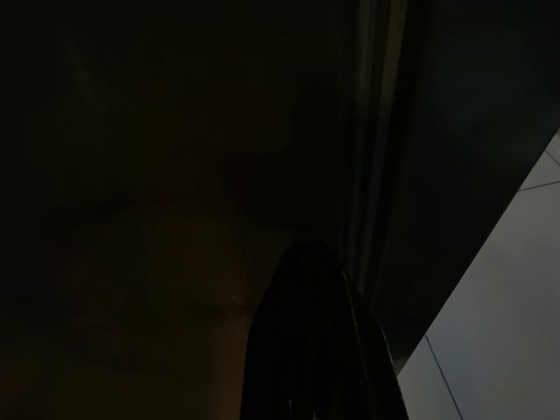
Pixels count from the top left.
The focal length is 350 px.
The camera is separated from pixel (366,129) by 0.078 m.
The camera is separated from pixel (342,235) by 0.102 m.
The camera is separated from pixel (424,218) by 0.097 m.
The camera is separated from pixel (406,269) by 0.113 m.
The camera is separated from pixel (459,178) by 0.087 m.
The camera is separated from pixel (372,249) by 0.107 m.
